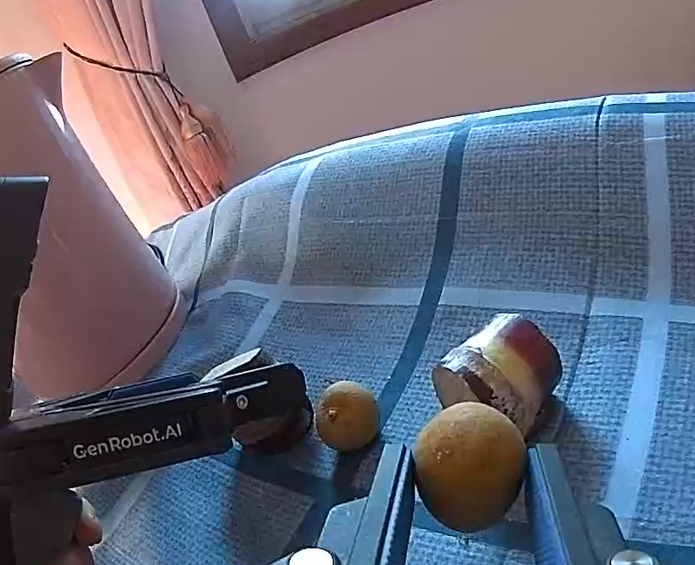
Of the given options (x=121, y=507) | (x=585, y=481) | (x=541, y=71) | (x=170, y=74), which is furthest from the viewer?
(x=541, y=71)

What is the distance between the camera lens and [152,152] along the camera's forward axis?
35.89 inches

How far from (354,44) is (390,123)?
0.673 feet

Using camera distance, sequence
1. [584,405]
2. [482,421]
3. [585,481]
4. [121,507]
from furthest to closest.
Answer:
[121,507]
[584,405]
[585,481]
[482,421]

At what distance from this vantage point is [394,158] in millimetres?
303

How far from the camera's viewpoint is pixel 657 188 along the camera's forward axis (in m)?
0.205

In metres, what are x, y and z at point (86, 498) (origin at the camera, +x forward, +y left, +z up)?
(0.241, 0.143, -0.106)

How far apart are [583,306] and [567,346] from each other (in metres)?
0.021

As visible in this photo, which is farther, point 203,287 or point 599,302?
point 203,287

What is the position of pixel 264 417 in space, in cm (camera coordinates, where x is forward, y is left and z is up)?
(21.0, 3.5, -5.3)

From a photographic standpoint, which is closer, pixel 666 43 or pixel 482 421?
pixel 482 421

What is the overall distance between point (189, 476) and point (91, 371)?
0.138m

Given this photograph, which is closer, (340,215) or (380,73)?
(340,215)

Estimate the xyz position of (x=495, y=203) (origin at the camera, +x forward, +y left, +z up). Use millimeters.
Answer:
(254, -71, 39)

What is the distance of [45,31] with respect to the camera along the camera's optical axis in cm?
83.2

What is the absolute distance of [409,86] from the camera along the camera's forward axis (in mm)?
1186

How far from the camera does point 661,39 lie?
56.87 inches

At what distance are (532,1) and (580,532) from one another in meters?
1.466

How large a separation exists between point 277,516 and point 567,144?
0.690 feet

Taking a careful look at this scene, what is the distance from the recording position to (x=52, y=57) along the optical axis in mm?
301

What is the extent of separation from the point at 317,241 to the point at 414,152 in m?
0.076

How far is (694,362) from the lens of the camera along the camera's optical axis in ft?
0.535

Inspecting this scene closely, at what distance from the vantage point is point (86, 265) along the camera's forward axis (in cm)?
32.2
